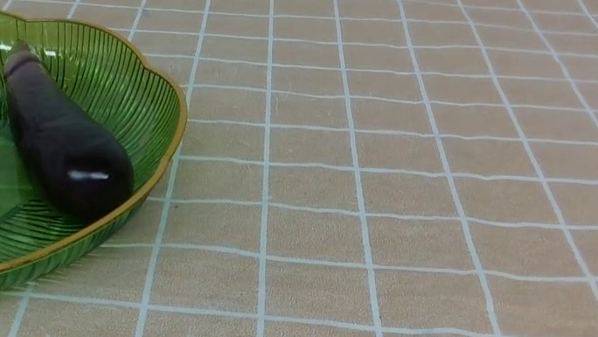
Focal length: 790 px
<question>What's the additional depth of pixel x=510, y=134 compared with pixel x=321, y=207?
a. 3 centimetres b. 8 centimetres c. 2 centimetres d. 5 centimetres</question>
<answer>b</answer>
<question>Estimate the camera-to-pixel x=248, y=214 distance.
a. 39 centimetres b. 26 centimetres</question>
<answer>a</answer>
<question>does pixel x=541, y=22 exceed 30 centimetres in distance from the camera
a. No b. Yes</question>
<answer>b</answer>
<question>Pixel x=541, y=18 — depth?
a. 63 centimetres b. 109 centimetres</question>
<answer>a</answer>
